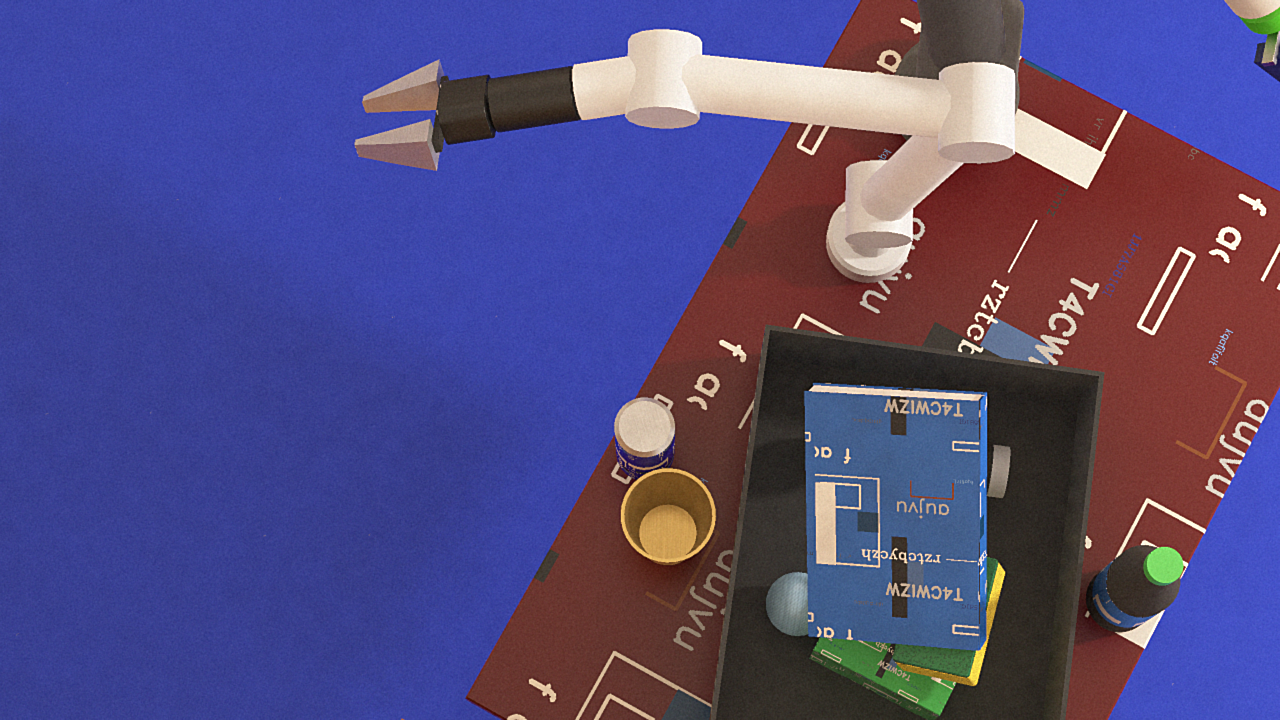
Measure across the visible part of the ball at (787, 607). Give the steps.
Actual span ≈ 5.2 cm
Edges: (787, 574), (787, 633)
Span in pixels = 633 − 574 = 59 px
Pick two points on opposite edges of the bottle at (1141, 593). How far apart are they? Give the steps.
Actual span ≈ 5.8 cm
Edges: (1115, 558), (1156, 613)
Span in pixels = √((1156 − 1115)² + (613 − 558)²) = 69 px
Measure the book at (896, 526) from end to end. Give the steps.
Actual span ≈ 22.5 cm
Edges: (896, 387), (896, 643)
Span in pixels = 643 − 387 = 256 px
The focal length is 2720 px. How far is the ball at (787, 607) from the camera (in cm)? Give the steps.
Distance = focal length × actual span / span in pixels = 2720 × 5.2 / 59 = 239.7 cm
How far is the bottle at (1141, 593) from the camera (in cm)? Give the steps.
Distance = focal length × actual span / span in pixels = 2720 × 5.8 / 69 = 228.6 cm
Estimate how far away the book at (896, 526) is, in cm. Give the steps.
Distance = focal length × actual span / span in pixels = 2720 × 22.5 / 256 = 239.1 cm
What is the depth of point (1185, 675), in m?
3.088
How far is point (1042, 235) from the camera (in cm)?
253.8
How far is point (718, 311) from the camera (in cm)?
252.5
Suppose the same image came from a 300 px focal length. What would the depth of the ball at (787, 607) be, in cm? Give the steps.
Distance = focal length × actual span / span in pixels = 300 × 5.2 / 59 = 26.4 cm
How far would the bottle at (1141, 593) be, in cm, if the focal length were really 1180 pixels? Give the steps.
Distance = focal length × actual span / span in pixels = 1180 × 5.8 / 69 = 99.2 cm
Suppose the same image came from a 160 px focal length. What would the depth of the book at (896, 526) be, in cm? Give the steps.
Distance = focal length × actual span / span in pixels = 160 × 22.5 / 256 = 14.1 cm
